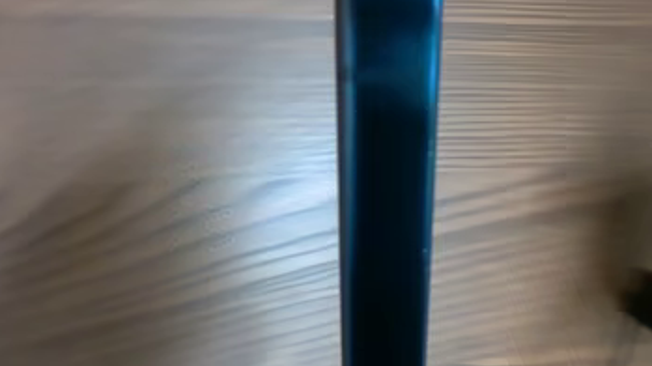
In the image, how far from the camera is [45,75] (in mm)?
331

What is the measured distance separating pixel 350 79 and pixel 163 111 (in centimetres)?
30.0

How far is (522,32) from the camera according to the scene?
1.280 ft

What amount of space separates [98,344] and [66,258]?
0.048 m

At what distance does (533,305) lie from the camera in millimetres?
380

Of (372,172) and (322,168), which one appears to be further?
(322,168)

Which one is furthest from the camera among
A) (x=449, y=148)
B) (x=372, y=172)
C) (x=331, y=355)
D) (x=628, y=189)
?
(x=628, y=189)

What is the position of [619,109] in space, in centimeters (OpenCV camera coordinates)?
(20.1, -5.1, 40.2)

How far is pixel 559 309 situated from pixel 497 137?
12.1cm

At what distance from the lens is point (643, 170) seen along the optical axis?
1.324 feet

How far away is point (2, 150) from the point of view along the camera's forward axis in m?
0.324

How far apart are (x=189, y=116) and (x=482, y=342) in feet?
0.728

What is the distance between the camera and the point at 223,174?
34.6cm

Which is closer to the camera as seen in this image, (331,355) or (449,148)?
(331,355)

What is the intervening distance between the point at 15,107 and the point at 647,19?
39.7 centimetres

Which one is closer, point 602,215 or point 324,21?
point 324,21

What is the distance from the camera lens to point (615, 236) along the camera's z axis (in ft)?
1.298

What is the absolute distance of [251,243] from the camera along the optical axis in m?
0.346

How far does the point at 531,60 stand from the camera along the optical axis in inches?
15.36

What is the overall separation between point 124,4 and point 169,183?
0.097 meters

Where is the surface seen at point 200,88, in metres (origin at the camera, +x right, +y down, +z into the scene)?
(-0.067, -0.051, 0.347)

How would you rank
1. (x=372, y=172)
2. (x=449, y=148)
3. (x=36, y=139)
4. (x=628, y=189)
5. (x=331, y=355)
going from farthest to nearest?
(x=628, y=189), (x=449, y=148), (x=331, y=355), (x=36, y=139), (x=372, y=172)

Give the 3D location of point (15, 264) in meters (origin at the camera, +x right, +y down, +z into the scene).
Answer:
(-0.156, 0.042, 0.321)
